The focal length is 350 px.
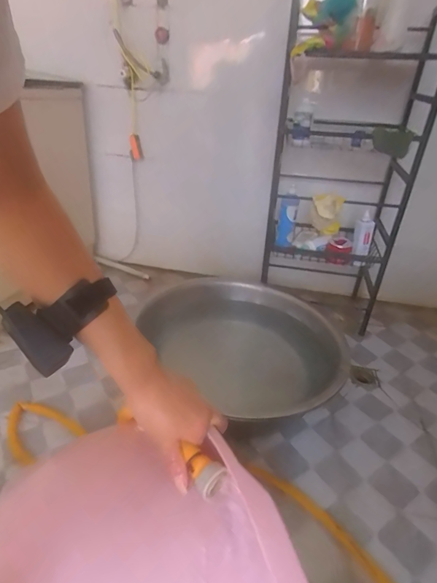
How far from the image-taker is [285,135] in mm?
1305

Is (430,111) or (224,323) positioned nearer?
(430,111)

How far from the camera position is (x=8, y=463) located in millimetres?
955

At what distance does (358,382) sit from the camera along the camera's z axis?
51.77 inches

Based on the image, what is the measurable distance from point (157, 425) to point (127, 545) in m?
0.10

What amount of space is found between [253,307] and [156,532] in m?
1.18

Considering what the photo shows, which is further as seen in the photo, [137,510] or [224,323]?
[224,323]

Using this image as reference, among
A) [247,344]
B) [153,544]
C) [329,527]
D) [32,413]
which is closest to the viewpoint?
[153,544]

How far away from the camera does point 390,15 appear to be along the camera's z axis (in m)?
1.04

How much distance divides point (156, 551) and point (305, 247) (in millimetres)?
1309

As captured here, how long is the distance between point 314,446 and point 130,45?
1.64 meters

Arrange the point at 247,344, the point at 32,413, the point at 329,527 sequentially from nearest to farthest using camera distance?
1. the point at 329,527
2. the point at 32,413
3. the point at 247,344

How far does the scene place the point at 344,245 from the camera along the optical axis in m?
1.40

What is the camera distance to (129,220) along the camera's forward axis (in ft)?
5.85

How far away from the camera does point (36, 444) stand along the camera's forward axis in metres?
1.04

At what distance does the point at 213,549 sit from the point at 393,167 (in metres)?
1.36

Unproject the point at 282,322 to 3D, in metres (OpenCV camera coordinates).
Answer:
(0.253, 0.122, 1.377)

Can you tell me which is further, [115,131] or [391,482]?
[115,131]

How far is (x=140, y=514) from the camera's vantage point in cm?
34.1

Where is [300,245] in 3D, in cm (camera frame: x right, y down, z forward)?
(35.4, -19.7, 150.7)

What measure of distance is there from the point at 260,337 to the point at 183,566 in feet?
3.70

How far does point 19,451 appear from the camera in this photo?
3.229ft

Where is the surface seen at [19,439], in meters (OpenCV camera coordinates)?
(-0.592, 0.442, 1.041)
